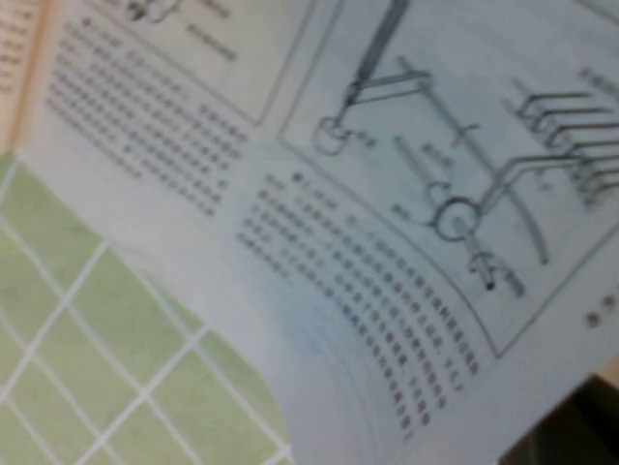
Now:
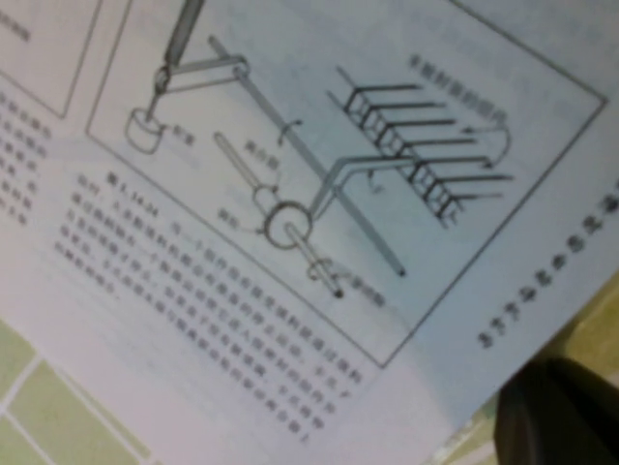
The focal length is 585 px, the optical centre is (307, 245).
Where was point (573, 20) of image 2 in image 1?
out of view
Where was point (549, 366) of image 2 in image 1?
on the gripper
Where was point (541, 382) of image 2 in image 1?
on the gripper
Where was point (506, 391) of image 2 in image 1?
on the gripper
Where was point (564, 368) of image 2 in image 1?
on the gripper
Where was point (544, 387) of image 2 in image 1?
on the gripper
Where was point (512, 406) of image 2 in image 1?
on the gripper
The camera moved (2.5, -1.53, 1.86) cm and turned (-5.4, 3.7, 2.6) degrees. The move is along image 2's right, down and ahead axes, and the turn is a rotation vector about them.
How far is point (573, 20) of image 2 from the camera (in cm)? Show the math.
In image 1: out of view, so can't triangulate
Estimated depth ≈ 8.6 cm
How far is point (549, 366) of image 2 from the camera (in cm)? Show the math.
In image 1: it moves with the camera, so can't triangulate
Estimated depth ≈ 11.0 cm
